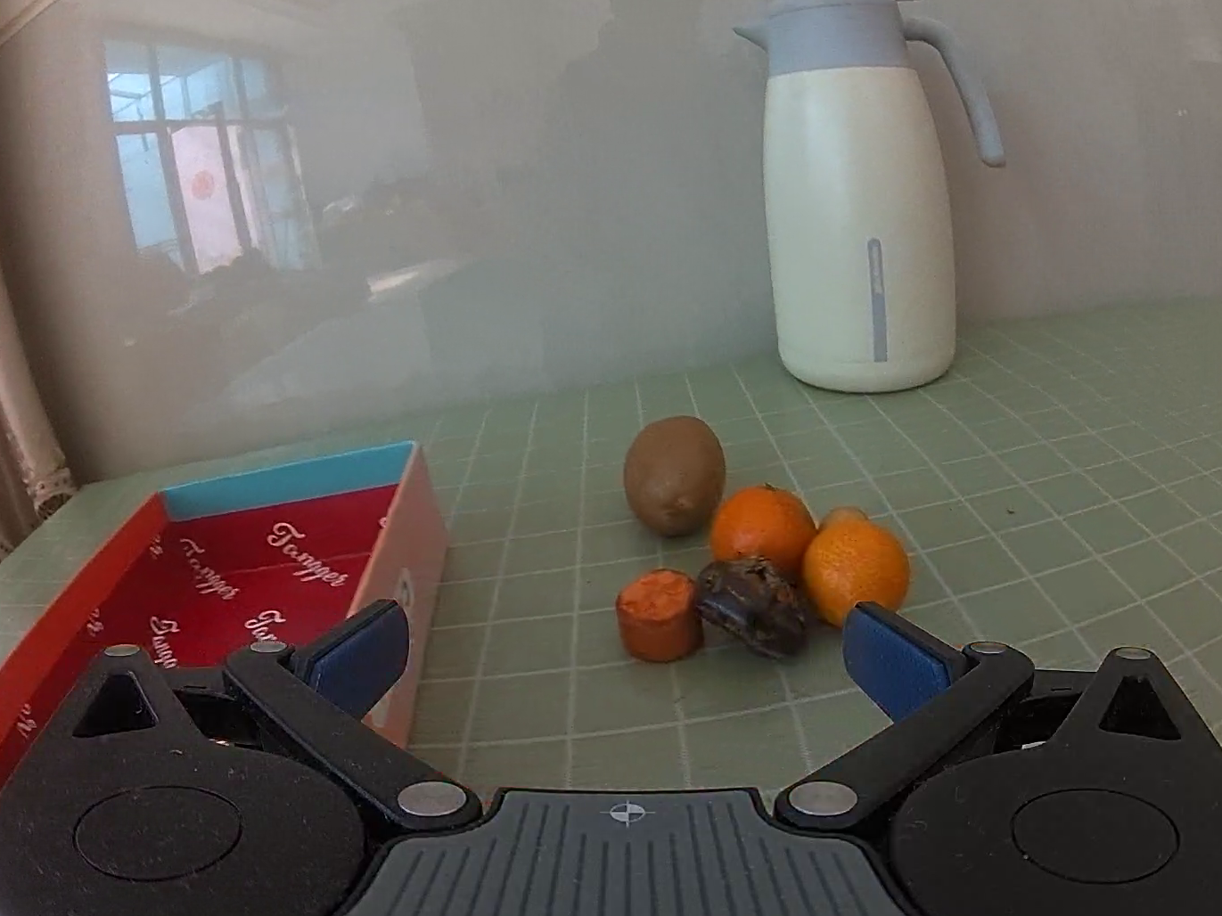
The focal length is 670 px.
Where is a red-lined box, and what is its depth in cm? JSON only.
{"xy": [274, 552], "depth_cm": 31.4}
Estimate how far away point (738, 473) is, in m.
0.342
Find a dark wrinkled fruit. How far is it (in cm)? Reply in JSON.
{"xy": [744, 596], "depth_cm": 20.4}
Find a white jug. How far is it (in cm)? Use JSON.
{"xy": [853, 170], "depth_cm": 35.0}
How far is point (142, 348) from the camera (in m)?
0.503
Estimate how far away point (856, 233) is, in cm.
36.1
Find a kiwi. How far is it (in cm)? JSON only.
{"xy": [675, 468], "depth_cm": 28.2}
